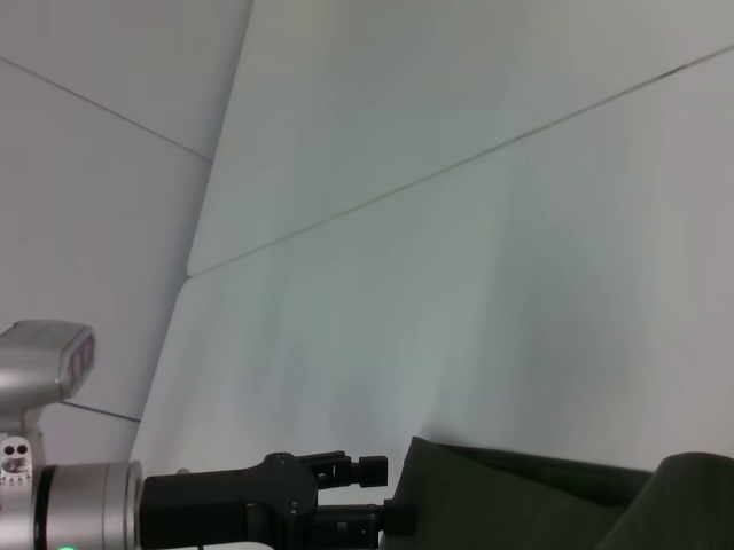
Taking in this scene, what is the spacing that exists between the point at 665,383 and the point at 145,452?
692 mm

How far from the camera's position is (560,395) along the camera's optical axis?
391mm

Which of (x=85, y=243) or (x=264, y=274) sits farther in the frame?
(x=85, y=243)

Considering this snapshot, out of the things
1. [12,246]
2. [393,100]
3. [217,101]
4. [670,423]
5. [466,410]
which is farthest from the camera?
[217,101]

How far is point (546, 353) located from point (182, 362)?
1.867 ft

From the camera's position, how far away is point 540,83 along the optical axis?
498mm

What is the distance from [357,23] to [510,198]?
39.5 centimetres

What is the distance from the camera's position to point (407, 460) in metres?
0.454

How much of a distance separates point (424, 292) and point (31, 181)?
0.634 m

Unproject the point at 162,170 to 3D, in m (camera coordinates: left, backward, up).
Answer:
(0.306, -1.007, 0.155)

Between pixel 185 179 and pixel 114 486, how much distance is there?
2.396 ft

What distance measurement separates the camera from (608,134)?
0.430 m

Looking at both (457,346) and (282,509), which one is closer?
(282,509)

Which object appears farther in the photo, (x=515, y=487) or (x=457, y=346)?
(x=457, y=346)

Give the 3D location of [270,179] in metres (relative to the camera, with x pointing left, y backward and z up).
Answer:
(0.125, -0.831, 0.118)

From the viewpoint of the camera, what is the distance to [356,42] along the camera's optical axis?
766 millimetres

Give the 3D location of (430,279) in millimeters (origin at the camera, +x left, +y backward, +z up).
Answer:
(-42, -521, -1)

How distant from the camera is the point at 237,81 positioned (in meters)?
1.057

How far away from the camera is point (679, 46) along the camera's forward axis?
41.0cm

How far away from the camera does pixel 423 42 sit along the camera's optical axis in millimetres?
648

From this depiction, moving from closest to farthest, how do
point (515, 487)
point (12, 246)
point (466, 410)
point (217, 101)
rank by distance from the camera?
point (515, 487), point (466, 410), point (12, 246), point (217, 101)

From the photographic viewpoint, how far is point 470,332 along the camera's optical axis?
46.7 cm

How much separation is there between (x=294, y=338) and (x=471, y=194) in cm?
23.5
